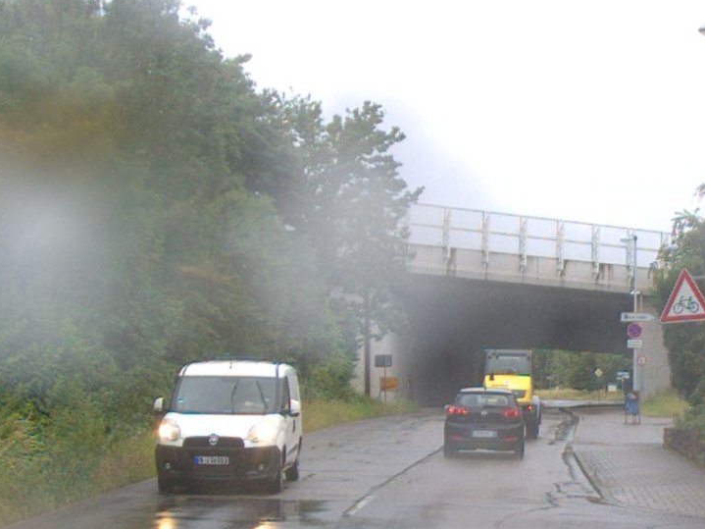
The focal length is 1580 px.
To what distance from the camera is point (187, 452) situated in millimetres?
21677

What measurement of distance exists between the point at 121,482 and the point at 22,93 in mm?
9061

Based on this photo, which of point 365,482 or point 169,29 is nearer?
point 365,482

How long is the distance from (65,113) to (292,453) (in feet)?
29.6

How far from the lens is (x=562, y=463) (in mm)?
30671

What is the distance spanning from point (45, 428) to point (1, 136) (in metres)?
10.2

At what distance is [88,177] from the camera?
84.8 feet

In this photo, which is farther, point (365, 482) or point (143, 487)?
point (365, 482)

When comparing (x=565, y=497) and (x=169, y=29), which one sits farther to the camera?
(x=169, y=29)

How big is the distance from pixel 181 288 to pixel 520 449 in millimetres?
12253

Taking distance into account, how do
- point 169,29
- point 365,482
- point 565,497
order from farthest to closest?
point 169,29, point 365,482, point 565,497

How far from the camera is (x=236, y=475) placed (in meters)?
21.6

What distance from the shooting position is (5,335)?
19.2 m

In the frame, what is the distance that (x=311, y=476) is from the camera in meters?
24.9

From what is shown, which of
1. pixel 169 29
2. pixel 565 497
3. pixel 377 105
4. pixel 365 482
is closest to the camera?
pixel 565 497

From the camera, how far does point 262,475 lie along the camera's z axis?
21786 mm

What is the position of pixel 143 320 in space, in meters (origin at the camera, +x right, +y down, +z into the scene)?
(-4.10, 1.07, 31.71)

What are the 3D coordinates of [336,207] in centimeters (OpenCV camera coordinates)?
(-71, -253, 7577)

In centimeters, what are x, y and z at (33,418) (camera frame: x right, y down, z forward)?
(-392, 182, 1994)

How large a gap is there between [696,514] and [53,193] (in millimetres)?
12932

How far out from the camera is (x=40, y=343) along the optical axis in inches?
832

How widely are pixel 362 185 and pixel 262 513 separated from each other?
182ft

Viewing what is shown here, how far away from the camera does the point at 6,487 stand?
17.0 metres
